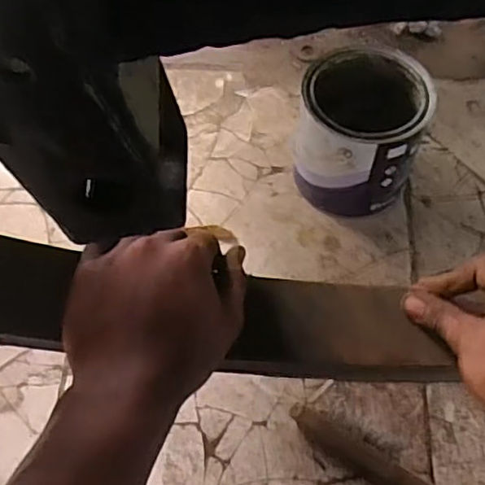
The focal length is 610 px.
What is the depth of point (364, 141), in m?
0.682
